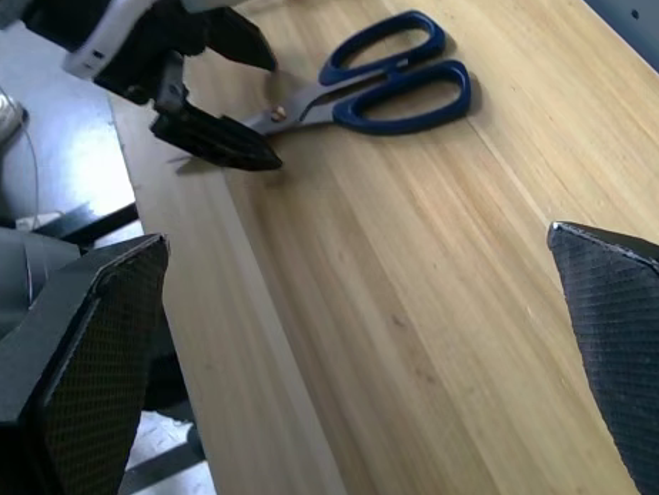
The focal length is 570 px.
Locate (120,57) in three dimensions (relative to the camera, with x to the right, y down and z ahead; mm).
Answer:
(-96, -87, 248)

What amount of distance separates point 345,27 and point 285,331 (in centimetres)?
19.6

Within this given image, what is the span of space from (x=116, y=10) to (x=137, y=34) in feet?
0.050

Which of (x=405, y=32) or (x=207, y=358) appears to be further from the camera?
(x=405, y=32)

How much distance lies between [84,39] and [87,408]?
8.55 inches

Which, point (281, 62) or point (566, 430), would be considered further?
point (281, 62)

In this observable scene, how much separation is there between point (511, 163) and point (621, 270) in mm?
212

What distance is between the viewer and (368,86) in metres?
0.323

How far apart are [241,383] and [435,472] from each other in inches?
3.63

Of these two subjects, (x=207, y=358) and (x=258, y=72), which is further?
(x=258, y=72)

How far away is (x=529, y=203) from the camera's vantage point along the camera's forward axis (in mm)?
273

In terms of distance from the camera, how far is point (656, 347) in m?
0.075

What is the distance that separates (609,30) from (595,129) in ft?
0.232

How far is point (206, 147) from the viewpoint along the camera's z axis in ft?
0.930

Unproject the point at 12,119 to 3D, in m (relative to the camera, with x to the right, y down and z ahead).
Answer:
(-0.763, -0.308, 1.297)

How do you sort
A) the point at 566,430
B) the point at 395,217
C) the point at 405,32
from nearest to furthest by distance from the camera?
the point at 566,430 < the point at 395,217 < the point at 405,32

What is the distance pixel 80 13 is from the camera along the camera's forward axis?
230 mm

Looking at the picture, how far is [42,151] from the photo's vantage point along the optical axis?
1.283 meters

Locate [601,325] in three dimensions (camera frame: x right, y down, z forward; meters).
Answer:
(0.042, 0.012, 0.089)

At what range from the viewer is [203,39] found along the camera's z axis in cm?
26.2

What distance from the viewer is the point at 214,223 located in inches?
11.84

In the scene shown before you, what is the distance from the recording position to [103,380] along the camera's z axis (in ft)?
0.238

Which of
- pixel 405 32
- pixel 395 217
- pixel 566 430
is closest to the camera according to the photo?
pixel 566 430
